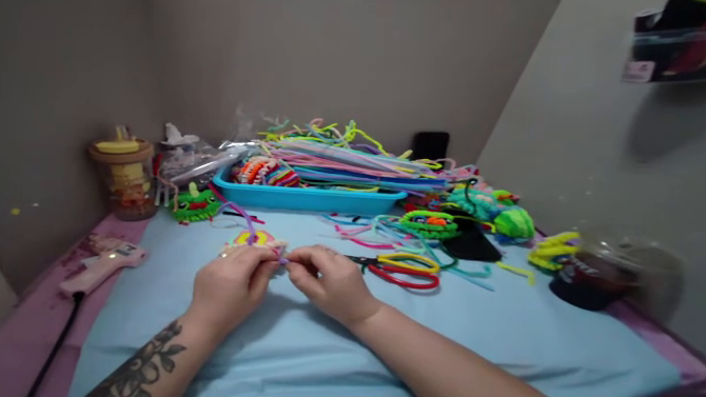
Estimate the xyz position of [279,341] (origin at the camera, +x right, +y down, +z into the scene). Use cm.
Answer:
(-8.0, 20.3, 35.9)

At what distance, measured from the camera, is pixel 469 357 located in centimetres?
35.3

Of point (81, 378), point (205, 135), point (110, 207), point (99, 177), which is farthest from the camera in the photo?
point (205, 135)

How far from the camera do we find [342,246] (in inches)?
22.05

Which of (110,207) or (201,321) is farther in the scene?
(110,207)

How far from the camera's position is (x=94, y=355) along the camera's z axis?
0.996 ft

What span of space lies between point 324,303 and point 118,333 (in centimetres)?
22.8

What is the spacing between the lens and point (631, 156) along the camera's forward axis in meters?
0.55

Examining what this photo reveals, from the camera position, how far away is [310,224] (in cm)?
59.7

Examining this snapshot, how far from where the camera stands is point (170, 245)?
45.9 centimetres

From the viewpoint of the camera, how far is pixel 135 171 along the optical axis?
45.8cm

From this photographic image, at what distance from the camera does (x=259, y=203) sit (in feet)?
2.00

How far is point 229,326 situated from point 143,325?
0.11m

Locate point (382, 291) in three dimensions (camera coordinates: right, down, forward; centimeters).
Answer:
(3.6, 16.7, 48.1)

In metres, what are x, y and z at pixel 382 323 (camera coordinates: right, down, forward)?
(0.026, 0.168, 0.362)

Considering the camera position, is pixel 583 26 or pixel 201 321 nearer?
pixel 201 321

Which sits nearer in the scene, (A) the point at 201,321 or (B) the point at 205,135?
(A) the point at 201,321

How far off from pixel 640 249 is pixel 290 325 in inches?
17.61

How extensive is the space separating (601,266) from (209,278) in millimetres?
477

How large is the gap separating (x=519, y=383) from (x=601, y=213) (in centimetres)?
38.6

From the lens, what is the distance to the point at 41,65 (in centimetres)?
44.4

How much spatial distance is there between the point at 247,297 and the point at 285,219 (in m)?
0.28

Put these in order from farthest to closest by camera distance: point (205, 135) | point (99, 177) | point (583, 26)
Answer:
1. point (205, 135)
2. point (583, 26)
3. point (99, 177)
